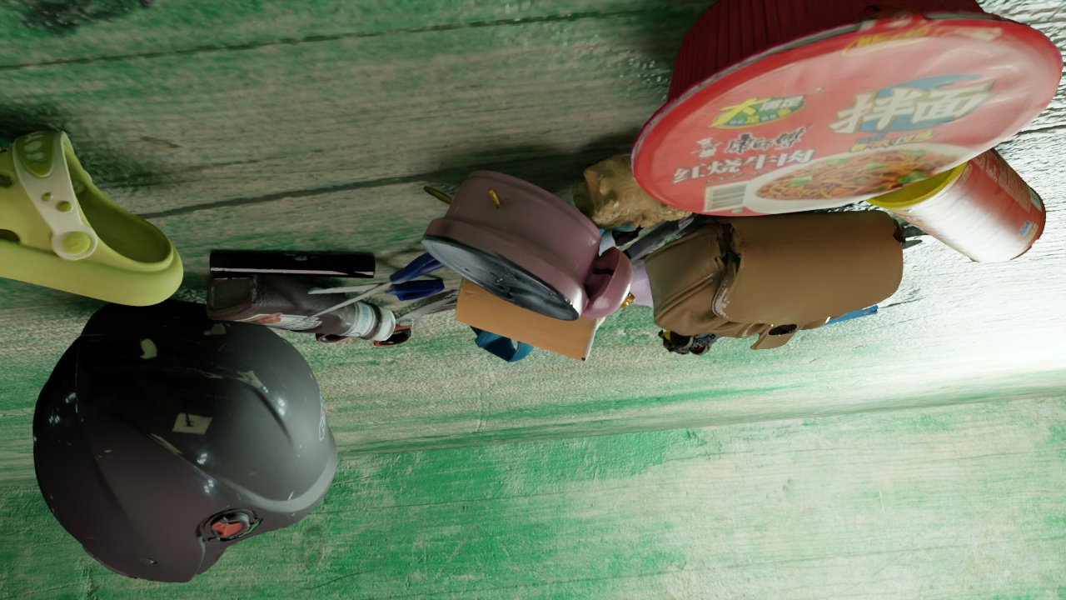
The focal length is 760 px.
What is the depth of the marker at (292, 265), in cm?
63.7
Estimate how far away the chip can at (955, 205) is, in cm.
52.2
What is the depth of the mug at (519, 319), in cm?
68.2
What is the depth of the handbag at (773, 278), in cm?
65.5
